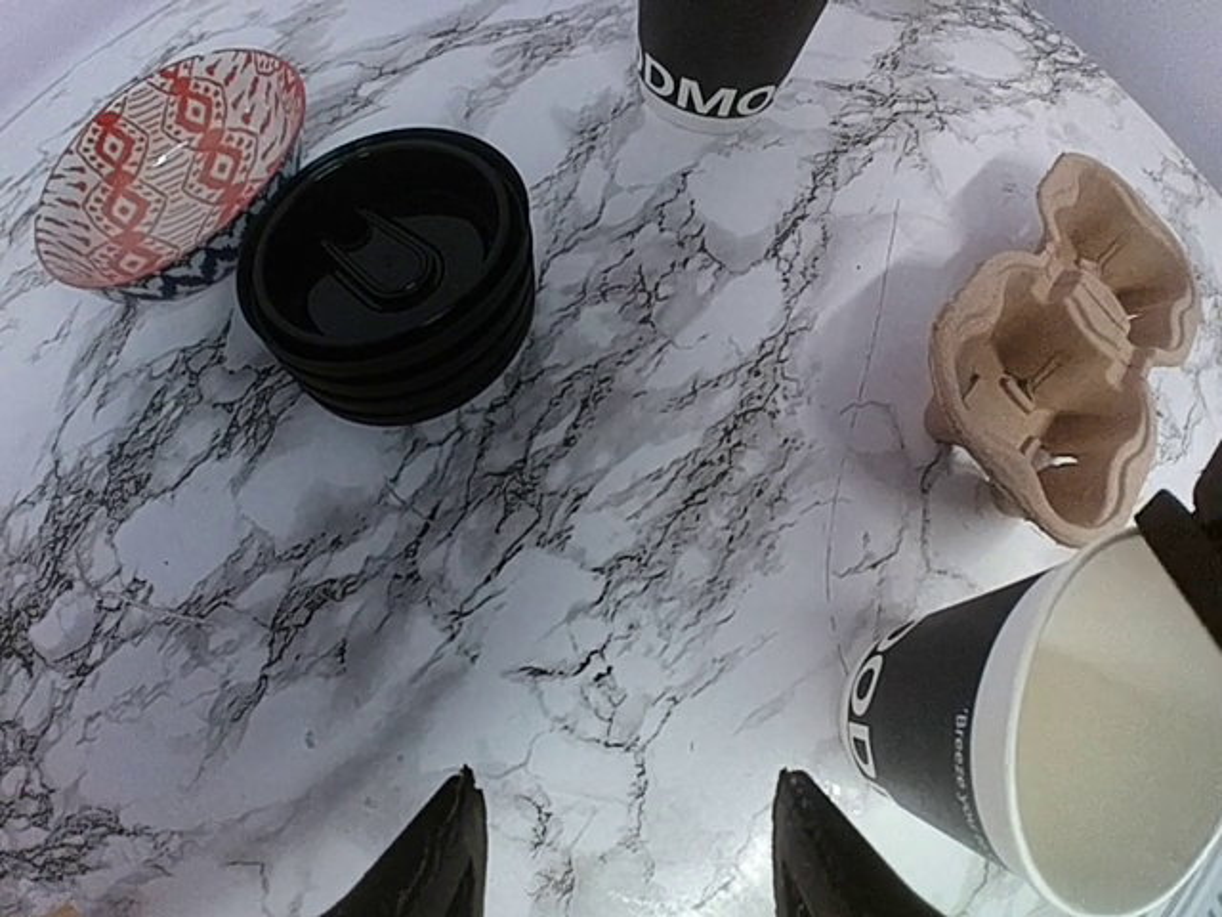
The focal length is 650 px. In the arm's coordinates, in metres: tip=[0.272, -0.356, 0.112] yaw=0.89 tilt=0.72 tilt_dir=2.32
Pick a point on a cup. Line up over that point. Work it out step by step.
Cup: pixel (715, 58)
Spot straight below the gripper: (590, 733)
Offset right in the picture ≈ 0.043 m
Offset up in the picture ≈ 0.239 m
Picture right, in the arm's axes = (cos(yaw), sin(yaw)) = (cos(0.89), sin(0.89)) = (0.629, 0.777)
Picture up, in the arm's axes = (-sin(yaw), cos(yaw)) = (-0.777, 0.629)
Move = offset right × picture right + offset up × picture up = 0.043 × (0.629, 0.777) + 0.239 × (-0.777, 0.629) = (-0.159, 0.184) m
Target = tip + move = (0.272, -0.356) + (-0.159, 0.184) = (0.113, -0.172) m
Length of the move = √((-0.159)² + 0.184²) = 0.243 m
Lined up before moving (within 0.02 m)? 0.243 ≥ 0.02, so no
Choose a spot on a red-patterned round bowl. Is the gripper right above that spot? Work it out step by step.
Red-patterned round bowl: pixel (155, 191)
Spot straight below the gripper: (590, 733)
Offset right in the picture ≈ -0.193 m
Offset up in the picture ≈ 0.202 m
Picture right, in the arm's axes = (cos(yaw), sin(yaw)) = (cos(0.89), sin(0.89)) = (0.629, 0.777)
Picture up, in the arm's axes = (-sin(yaw), cos(yaw)) = (-0.777, 0.629)
Move = offset right × picture right + offset up × picture up = -0.193 × (0.629, 0.777) + 0.202 × (-0.777, 0.629) = (-0.278, -0.023) m
Target = tip + move = (0.272, -0.356) + (-0.278, -0.023) = (-0.006, -0.379) m
Length of the move = √((-0.278)² + (-0.023)²) = 0.279 m
Lined up (within 0.02 m)? 0.279 ≥ 0.02, so no
